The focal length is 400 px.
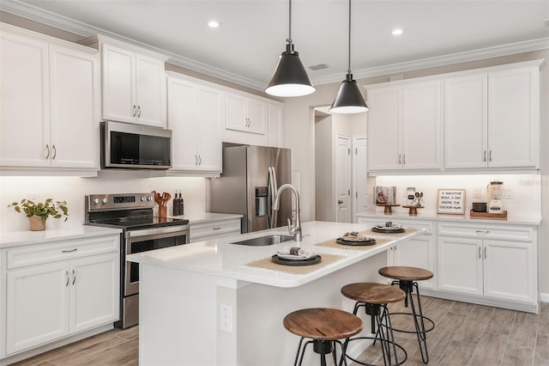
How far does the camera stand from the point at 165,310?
7.21 ft

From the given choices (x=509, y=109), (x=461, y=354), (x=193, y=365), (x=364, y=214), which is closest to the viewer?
(x=193, y=365)

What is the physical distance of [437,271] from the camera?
4.34 m

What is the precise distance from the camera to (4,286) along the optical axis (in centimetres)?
271

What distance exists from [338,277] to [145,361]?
53.0 inches

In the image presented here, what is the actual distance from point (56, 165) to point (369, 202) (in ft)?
12.2

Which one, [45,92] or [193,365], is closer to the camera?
[193,365]

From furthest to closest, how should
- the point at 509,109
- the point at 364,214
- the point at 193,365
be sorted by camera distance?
the point at 364,214 > the point at 509,109 > the point at 193,365

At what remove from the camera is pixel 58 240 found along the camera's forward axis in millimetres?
3002

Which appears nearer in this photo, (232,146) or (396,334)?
(396,334)

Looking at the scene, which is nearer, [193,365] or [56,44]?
[193,365]

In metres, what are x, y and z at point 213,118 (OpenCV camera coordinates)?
(-0.73, -0.77, 4.77)

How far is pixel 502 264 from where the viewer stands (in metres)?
3.97

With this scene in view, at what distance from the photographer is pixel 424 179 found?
494cm

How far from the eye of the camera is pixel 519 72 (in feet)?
13.3

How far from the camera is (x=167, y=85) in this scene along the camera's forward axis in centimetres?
423

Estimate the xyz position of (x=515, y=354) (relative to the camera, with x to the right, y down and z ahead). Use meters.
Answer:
(1.80, 1.28, 2.98)

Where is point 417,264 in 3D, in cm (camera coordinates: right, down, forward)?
(160, 91, 446)

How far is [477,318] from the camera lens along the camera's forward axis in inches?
148

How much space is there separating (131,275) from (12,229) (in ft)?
3.34

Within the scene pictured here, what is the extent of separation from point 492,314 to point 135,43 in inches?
176

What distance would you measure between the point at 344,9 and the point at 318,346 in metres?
2.72

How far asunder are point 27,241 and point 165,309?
1.34 metres
